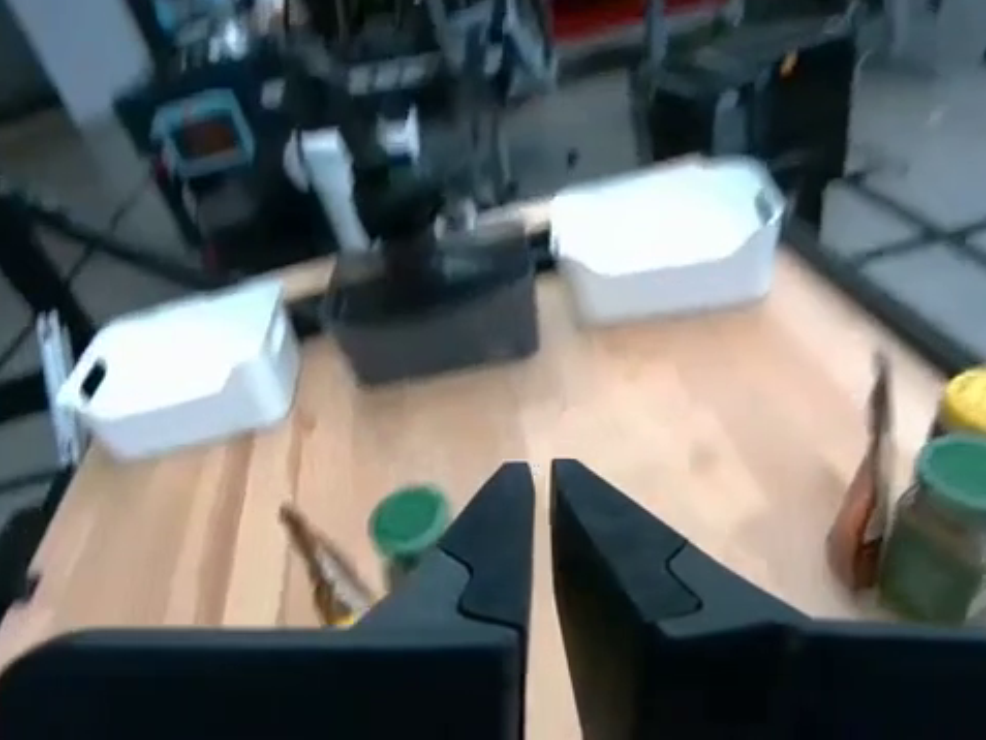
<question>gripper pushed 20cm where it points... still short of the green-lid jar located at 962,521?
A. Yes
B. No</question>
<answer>B</answer>
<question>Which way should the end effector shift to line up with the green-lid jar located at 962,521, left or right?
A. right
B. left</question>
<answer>A</answer>
